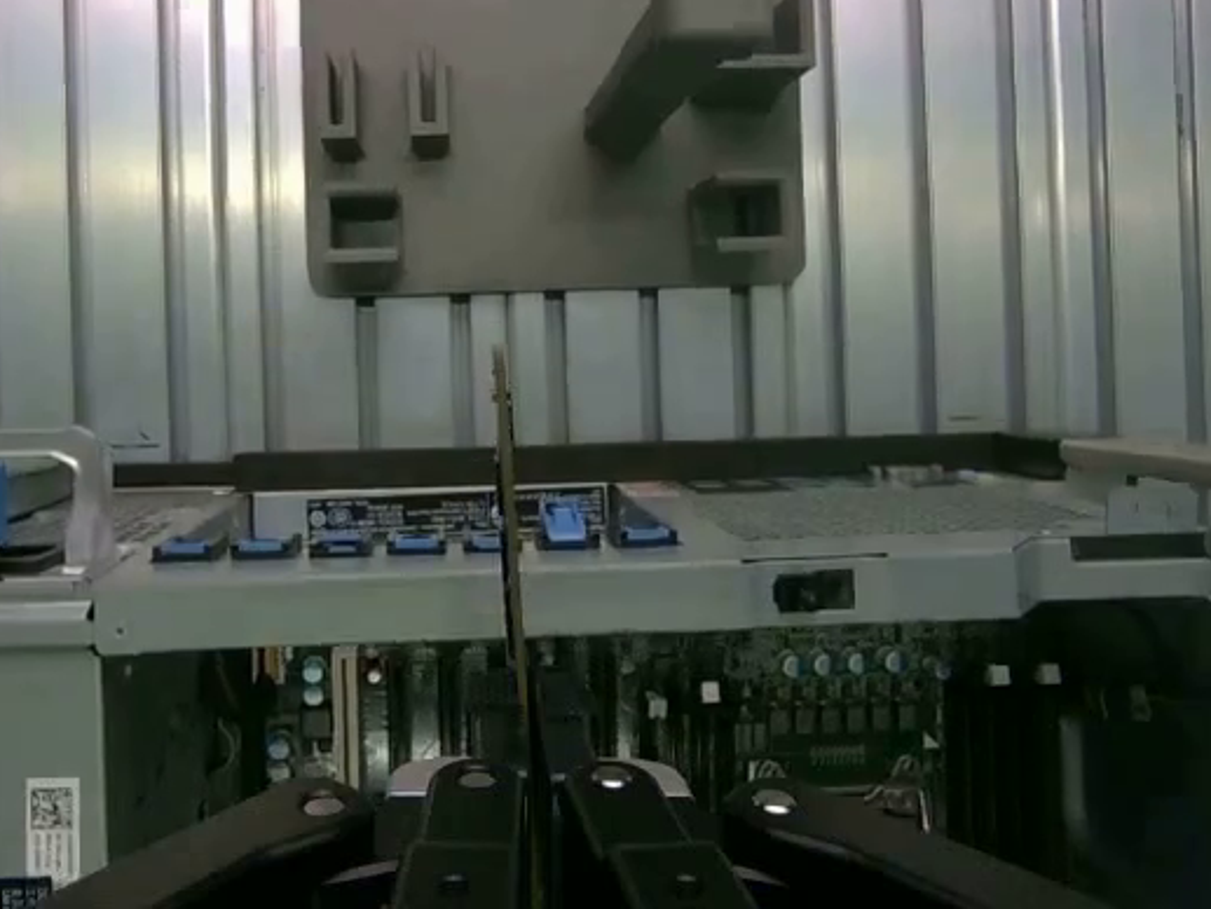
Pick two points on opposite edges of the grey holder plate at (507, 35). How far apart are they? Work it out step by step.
True size: about 20.2 cm
Edge pixels: (303, 41), (811, 28)
Size in the image = sqrt((811 - 303)^2 + (41 - 28)^2) = 508 px
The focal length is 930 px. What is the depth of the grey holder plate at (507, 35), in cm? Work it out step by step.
Depth = focal length * true size / size in the image = 930 * 20.2 / 508 = 37.0 cm
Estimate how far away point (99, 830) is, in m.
0.223
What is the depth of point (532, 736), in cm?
14.4
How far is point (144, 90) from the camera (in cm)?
38.9
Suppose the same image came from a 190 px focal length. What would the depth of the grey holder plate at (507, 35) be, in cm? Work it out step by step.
Depth = focal length * true size / size in the image = 190 * 20.2 / 508 = 7.6 cm
